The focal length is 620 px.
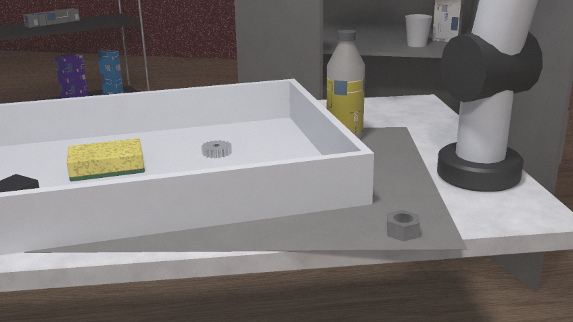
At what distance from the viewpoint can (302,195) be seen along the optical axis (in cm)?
81.4

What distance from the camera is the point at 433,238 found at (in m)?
0.758

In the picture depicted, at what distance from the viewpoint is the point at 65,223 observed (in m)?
0.745

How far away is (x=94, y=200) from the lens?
744 mm

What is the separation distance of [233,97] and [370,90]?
1249 millimetres

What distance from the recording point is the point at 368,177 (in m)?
0.830

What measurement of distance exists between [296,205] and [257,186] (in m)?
0.062

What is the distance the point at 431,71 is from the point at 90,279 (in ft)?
5.747

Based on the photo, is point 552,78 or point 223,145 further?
point 552,78

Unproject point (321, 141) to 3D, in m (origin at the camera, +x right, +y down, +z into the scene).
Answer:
(0.057, -0.032, 1.001)

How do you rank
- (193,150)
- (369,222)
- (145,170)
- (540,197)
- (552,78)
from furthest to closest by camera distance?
(552,78) → (193,150) → (145,170) → (540,197) → (369,222)

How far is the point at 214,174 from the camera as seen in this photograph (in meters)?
0.771

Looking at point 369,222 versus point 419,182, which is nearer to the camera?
point 369,222

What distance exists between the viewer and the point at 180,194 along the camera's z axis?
2.524 feet

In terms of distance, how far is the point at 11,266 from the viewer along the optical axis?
715 millimetres

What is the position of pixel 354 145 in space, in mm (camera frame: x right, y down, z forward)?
(93, -21, 852)

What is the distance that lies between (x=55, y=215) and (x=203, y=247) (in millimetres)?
180
